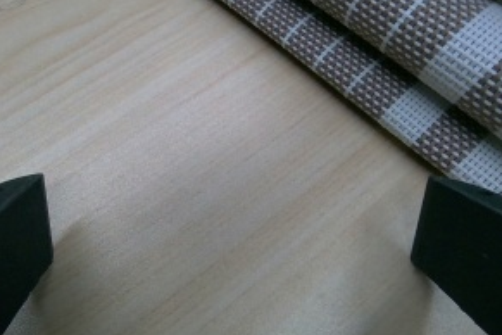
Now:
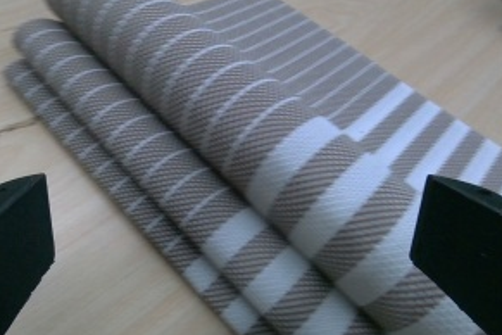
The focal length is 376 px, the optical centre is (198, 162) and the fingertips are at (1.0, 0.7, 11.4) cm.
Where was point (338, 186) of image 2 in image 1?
out of view
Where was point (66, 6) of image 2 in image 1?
out of view
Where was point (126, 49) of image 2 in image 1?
out of view
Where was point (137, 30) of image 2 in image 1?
out of view
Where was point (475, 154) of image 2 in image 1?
out of view
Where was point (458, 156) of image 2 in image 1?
out of view
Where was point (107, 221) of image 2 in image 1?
[253, 59]
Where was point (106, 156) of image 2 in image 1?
out of view
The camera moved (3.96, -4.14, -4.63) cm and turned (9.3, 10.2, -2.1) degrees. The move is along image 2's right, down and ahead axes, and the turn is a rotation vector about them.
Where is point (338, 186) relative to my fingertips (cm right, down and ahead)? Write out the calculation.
In image 1: out of view, so can't triangulate
Estimated depth ≈ 13.4 cm
Right of the camera = (x - centre x) × depth / focal length = (338 - 198) × 13.4 / 376 = 5.0 cm
Down from the camera = (y - centre y) × depth / focal length = (186 - 162) × 13.4 / 376 = 0.9 cm
Offset = (right, down, depth) - fingertips = (5.0, 0.9, 13.4) - (1.0, 0.7, 11.4) = (4.0, 0.2, 2.0) cm
Would the fingertips close on that exact spot? no
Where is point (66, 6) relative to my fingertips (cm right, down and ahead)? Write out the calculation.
In image 1: out of view, so can't triangulate
Estimated depth ≈ 20.1 cm
Right of the camera = (x - centre x) × depth / focal length = (66 - 198) × 20.1 / 376 = -7.1 cm
Down from the camera = (y - centre y) × depth / focal length = (6 - 162) × 20.1 / 376 = -8.3 cm
Offset = (right, down, depth) - fingertips = (-7.1, -8.3, 20.1) - (1.0, 0.7, 11.4) = (-8.1, -9.0, 8.7) cm
Would the fingertips close on that exact spot? no
